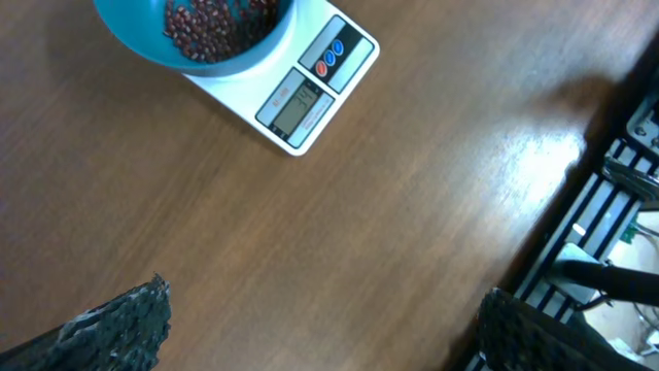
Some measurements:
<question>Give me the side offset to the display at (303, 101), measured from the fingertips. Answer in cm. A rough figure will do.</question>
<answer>For the display at (303, 101): 3 cm left.</answer>
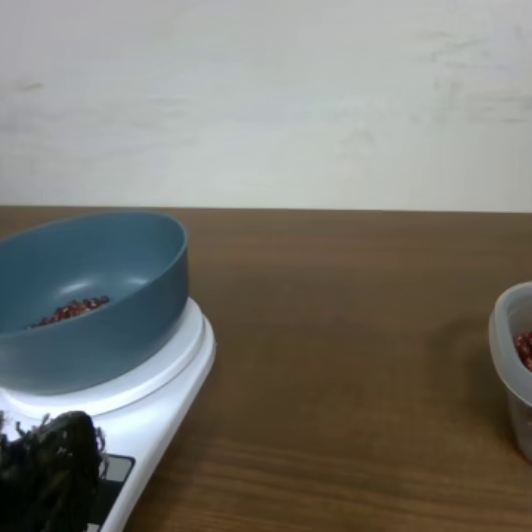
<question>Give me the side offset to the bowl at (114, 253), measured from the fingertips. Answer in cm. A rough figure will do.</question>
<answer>For the bowl at (114, 253): 18 cm left.</answer>
